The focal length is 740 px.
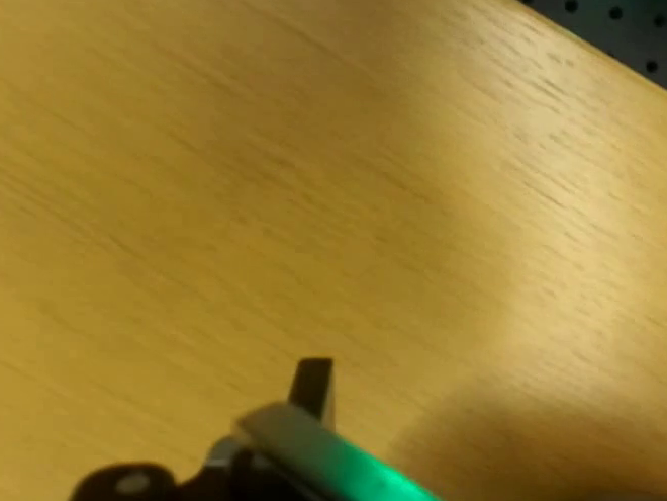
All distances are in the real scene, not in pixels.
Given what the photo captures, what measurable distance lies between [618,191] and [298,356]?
0.134m

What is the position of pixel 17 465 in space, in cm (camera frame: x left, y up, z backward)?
(11.6, -7.9, -28.2)

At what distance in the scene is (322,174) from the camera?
272mm

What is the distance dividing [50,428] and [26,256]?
64 mm

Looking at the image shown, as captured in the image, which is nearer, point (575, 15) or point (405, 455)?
point (405, 455)

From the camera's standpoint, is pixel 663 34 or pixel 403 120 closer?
pixel 403 120

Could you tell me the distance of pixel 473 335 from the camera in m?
0.274

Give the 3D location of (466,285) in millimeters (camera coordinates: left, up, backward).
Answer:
(-50, -13, -273)

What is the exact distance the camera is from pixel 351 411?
276 mm

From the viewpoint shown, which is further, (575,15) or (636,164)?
(575,15)

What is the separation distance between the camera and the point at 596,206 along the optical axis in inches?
10.61

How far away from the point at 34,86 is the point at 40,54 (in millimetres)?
11

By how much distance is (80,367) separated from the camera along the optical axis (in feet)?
0.915

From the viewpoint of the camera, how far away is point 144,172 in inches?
10.81

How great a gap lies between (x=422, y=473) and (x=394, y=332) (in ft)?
0.181

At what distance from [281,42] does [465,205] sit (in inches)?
3.48

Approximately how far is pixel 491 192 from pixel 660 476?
12.8 cm

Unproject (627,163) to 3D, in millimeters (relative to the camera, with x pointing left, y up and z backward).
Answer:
(-109, 32, -268)

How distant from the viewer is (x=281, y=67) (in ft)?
0.888

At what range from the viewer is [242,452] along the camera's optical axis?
0.114m

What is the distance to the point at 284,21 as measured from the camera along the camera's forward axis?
270 mm
